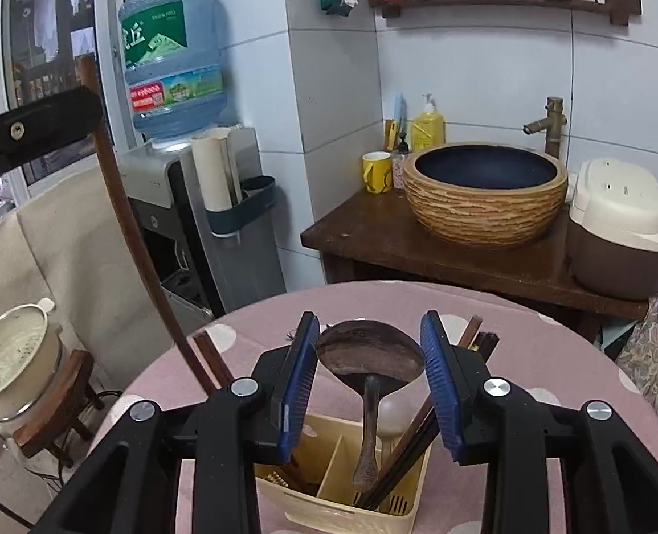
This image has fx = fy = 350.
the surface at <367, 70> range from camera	0.919 meters
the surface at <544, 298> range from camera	0.556 meters
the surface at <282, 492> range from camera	0.216 meters
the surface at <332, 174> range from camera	0.918 meters
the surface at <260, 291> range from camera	1.041 meters
